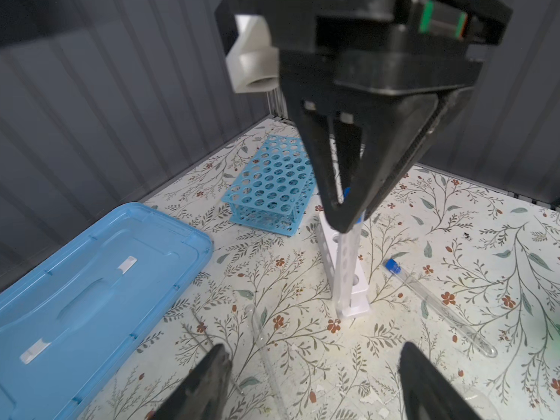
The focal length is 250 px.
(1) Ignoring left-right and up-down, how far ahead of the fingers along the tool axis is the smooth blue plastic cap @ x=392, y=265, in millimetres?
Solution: That'd be 242 mm.
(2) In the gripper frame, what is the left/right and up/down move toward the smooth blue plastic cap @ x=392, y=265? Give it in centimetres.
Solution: Move the gripper 12.4 cm to the right and 14.7 cm down.
